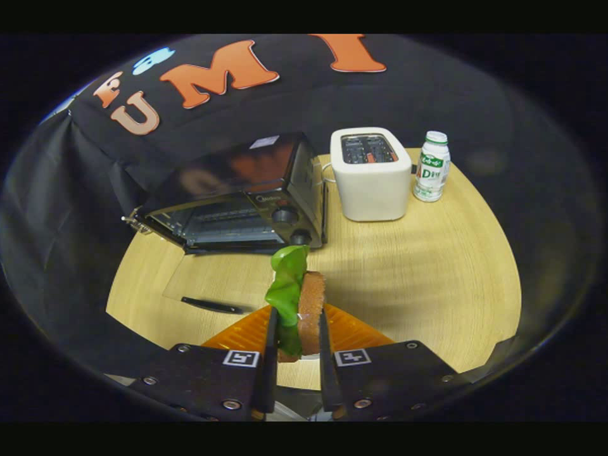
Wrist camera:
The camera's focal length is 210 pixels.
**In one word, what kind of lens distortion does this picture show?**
Fisheye

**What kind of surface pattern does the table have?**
Light wood grain

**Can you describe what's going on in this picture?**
A gripper holds what looks like bread with a green leafy piece over a wooden table with a toaster oven, a white toaster and a small bottle, in front of a black cloth with letters on it.

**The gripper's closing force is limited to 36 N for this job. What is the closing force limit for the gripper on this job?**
The closing force is limited to 36 N.

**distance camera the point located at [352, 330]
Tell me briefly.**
Maybe 10.1 cm.

